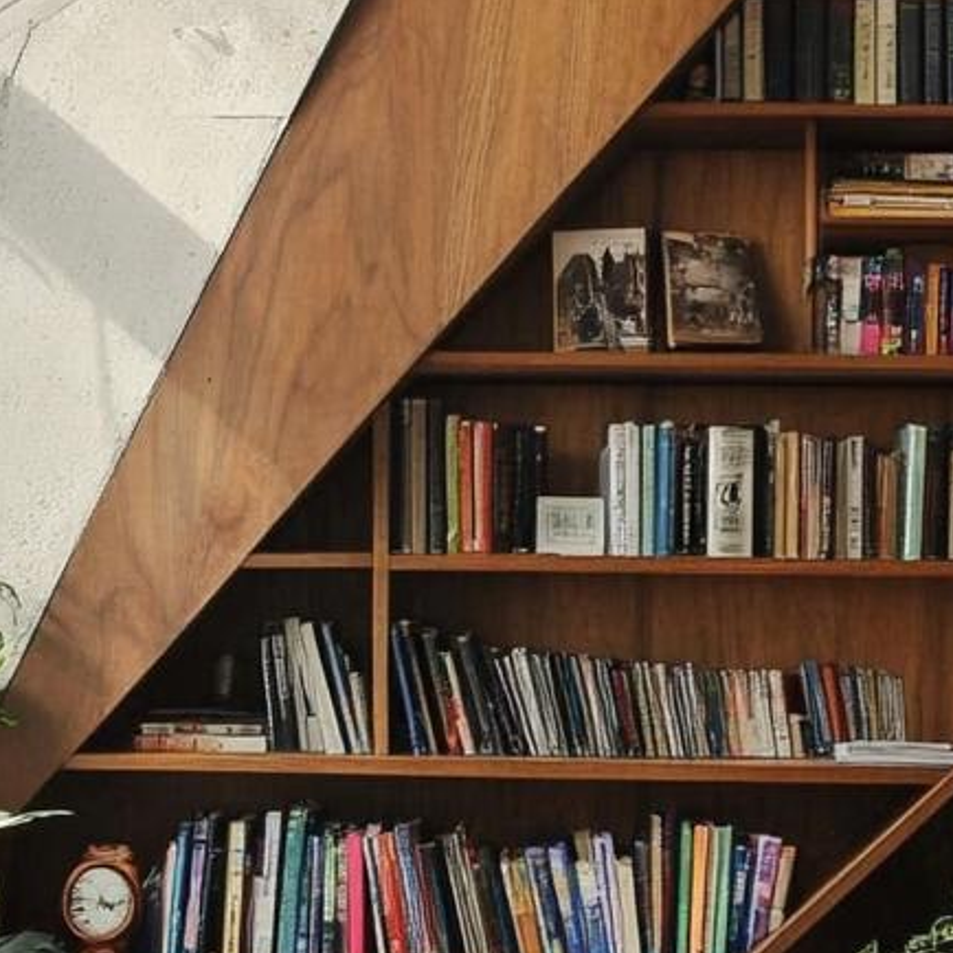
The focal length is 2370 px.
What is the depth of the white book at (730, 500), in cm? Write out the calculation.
Opposite edges: (730, 425), (728, 559)
Physical size ≈ 25.0 cm
Apparent size = √((730 − 728)² + (559 − 425)²) = 134 px
Distance = focal length × physical size ÷ apparent size = 2370 × 25.0 ÷ 134 = 442.2 cm
